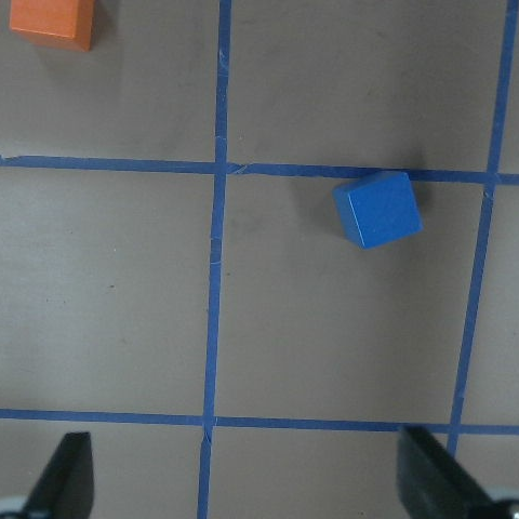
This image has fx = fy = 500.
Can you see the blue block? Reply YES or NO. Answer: YES
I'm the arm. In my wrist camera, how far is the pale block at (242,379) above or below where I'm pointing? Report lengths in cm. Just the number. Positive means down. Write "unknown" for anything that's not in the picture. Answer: unknown
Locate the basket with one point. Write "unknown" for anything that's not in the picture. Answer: unknown
